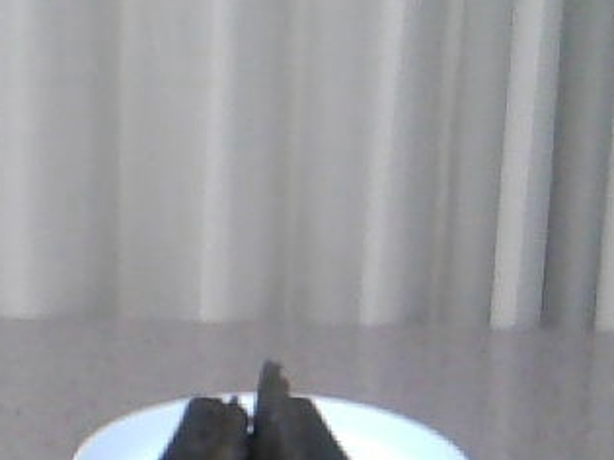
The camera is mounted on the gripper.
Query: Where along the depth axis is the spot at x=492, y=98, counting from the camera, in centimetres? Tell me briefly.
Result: That's 76.5 centimetres.
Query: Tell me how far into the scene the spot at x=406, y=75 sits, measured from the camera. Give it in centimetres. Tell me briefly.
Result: Close to 74.7 centimetres.
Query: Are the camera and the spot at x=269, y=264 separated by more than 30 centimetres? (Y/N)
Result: Y
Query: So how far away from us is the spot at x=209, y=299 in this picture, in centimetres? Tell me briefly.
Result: About 76.4 centimetres from the camera.
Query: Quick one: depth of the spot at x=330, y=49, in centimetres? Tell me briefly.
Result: Approximately 75.2 centimetres.
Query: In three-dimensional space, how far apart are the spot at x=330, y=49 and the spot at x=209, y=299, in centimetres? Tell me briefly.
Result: Around 21.9 centimetres.
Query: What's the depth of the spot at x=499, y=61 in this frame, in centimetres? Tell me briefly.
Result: 76.1 centimetres, roughly.
